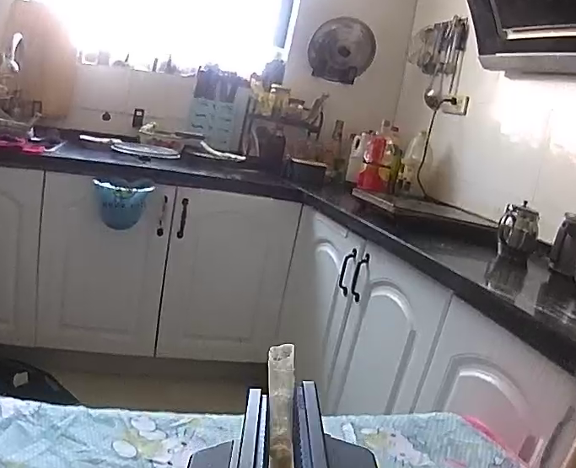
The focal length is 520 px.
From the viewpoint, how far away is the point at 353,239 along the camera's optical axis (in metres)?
1.360

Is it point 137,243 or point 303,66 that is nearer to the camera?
point 137,243

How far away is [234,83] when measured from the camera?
2088 millimetres

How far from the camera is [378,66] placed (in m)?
2.224

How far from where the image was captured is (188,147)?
1.935m

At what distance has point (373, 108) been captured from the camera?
224.9 centimetres

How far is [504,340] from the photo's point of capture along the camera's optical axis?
793mm

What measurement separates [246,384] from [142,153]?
0.862 metres

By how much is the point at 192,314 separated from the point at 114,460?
122.7cm

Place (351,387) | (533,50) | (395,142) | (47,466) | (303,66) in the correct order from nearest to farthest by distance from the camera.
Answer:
(47,466), (351,387), (533,50), (395,142), (303,66)

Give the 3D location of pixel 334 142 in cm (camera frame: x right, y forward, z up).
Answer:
(19.4, 215.7, 38.7)

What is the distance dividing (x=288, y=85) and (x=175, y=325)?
110.5 cm

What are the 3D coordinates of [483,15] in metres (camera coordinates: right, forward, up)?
(0.660, 1.569, 0.751)

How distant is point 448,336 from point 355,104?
148.9 cm

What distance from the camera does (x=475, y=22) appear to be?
161.5 centimetres

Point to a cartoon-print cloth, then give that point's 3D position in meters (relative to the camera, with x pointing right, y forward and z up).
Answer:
(3, 465), at (-0.277, 0.414, -0.219)

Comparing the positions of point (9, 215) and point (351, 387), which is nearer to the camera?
point (351, 387)

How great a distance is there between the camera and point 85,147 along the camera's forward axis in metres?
1.638
